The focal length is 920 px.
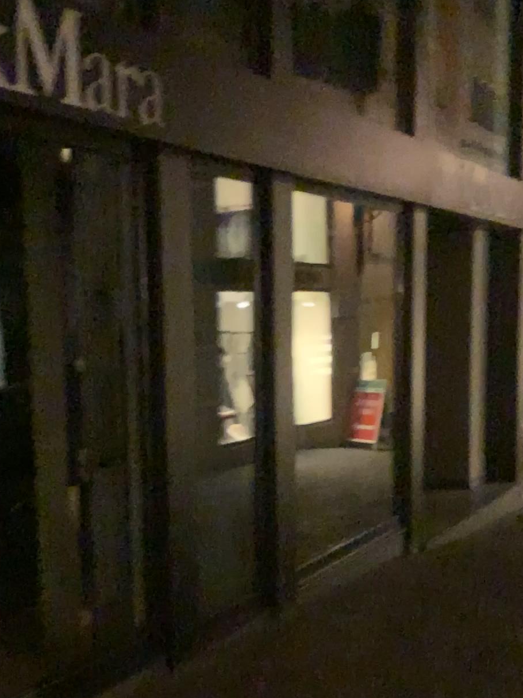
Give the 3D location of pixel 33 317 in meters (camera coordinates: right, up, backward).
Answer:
(-1.15, 0.16, -4.65)

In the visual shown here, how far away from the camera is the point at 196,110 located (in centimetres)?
438

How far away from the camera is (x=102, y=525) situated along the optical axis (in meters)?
4.54

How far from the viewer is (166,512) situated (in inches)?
171

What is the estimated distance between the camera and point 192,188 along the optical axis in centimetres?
449

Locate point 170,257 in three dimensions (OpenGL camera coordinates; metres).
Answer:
(-0.42, 0.42, -4.32)

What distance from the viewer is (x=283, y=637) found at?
4.85 m

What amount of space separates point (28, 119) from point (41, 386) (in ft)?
5.05

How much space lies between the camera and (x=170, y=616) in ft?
14.4

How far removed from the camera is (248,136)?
4.68 m

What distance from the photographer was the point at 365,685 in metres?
4.23

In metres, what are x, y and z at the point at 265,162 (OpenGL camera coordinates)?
(0.02, 0.96, -4.85)

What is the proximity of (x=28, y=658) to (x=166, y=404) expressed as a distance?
148 cm

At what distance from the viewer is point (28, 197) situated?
4.58 m
